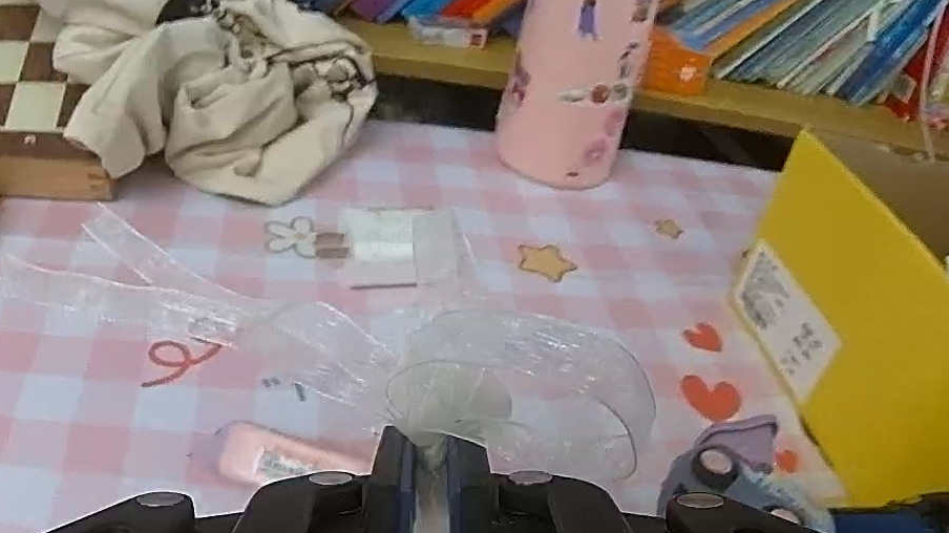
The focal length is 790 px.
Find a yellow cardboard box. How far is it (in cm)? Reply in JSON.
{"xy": [901, 379], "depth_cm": 31.1}
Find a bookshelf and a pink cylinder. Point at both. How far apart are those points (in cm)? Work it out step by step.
Bookshelf: at (726, 104), depth ~ 62.3 cm
Pink cylinder: at (586, 28), depth ~ 46.4 cm
Offset in the image plane ~ 15.2 cm
Depth offset = 62.3 - 46.4 = 15.9 cm
Distance = sqrt(offset in the image plane**2 + depth offset**2) = sqrt(15.2**2 + 15.9**2) = 22.0 cm
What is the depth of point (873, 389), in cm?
32.7
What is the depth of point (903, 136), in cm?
68.0
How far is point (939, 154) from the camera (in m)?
0.665
